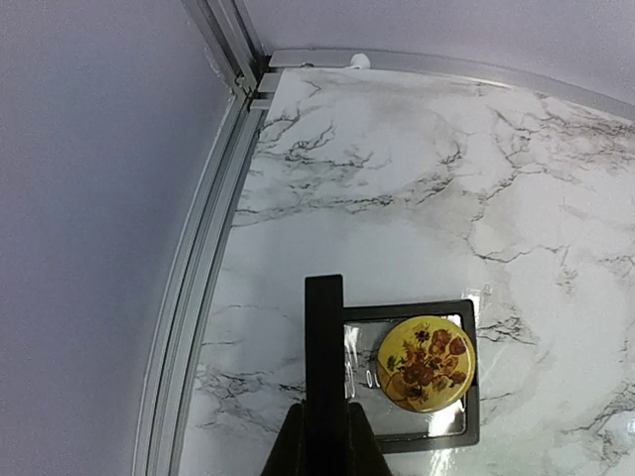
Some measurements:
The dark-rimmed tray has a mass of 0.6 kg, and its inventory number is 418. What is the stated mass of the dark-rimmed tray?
The stated mass of the dark-rimmed tray is 0.6 kg.
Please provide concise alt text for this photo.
Round yellow floral object in a dark-rimmed tray
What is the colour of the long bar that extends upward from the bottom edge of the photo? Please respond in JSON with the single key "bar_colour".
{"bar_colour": "black"}
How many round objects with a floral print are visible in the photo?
One object
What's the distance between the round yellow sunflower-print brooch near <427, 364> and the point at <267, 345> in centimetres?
Straight line: 8.0 cm.
